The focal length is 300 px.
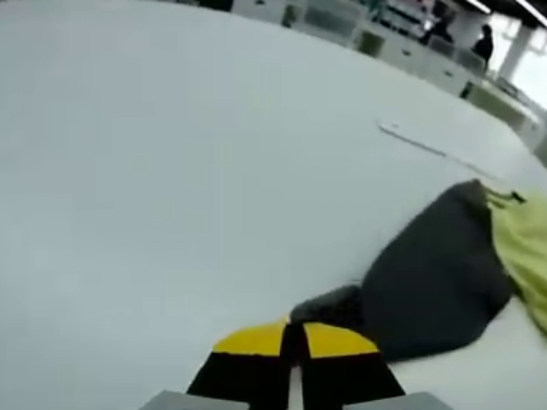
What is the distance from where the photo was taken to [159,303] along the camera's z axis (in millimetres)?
172

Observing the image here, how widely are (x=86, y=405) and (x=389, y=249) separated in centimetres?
24.6

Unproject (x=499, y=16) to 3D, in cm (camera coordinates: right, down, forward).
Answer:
(472.4, -398.2, 412.8)

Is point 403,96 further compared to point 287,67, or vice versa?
point 403,96

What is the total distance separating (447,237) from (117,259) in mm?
289

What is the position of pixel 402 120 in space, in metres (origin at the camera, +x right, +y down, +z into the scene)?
(0.235, -0.154, 0.507)

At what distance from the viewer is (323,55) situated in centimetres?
71.5

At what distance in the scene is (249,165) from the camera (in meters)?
0.293

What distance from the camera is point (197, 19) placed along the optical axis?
71.4cm

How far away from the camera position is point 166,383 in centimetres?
13.8

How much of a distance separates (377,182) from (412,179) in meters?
0.066

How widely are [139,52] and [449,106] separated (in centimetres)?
80.4

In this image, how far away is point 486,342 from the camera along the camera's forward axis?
19.7 cm

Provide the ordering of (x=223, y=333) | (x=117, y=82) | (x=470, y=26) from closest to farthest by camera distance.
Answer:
(x=223, y=333) < (x=117, y=82) < (x=470, y=26)

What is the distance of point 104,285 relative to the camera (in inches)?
6.62

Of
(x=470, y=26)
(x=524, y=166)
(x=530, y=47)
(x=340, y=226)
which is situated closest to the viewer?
(x=340, y=226)

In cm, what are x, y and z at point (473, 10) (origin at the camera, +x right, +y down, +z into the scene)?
(420.5, -413.3, 441.0)

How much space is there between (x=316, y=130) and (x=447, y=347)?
295 millimetres

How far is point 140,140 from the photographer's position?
278 mm

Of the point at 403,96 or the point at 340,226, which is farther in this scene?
the point at 403,96

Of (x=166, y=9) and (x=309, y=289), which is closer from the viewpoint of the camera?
(x=309, y=289)

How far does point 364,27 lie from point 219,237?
2.415 metres

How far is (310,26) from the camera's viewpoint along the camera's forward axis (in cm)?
197.1
